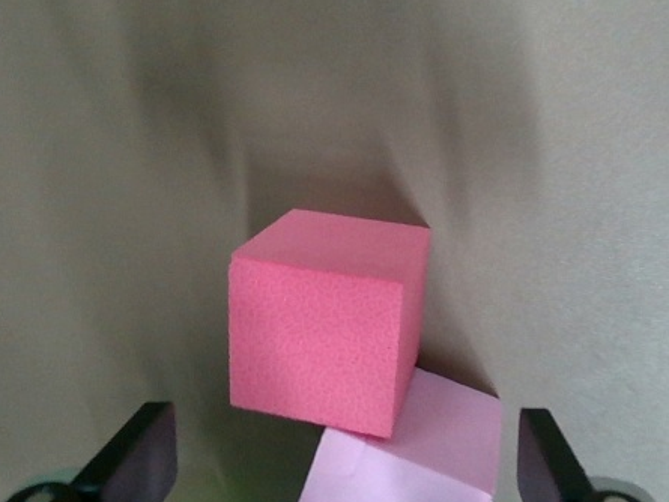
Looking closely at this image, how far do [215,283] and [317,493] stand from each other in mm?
105

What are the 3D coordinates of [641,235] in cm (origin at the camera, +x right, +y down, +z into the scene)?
(11.8, -0.6, 21.5)

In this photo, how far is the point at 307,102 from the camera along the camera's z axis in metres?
0.237

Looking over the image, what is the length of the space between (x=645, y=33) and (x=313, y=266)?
142 mm

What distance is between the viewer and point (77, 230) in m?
0.290

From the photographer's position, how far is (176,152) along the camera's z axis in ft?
0.859

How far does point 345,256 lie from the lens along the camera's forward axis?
8.14 inches

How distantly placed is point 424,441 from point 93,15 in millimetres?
222

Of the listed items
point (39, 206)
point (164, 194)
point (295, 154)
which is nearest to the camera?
point (295, 154)

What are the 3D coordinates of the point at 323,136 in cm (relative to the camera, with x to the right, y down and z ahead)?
(-0.4, -4.8, 24.0)

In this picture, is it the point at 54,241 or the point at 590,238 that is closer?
the point at 590,238

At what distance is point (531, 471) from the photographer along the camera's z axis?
13.7 cm

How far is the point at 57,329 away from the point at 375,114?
7.95 inches

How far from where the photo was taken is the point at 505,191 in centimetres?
22.5

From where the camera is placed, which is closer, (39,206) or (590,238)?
(590,238)

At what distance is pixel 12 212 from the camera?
0.298m

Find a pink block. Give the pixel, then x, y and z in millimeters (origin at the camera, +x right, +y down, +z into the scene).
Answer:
(402, 498), at (25, 89, 212)

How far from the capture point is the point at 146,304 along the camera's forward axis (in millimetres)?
293

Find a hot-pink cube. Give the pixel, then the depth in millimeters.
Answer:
(328,317), 198 millimeters
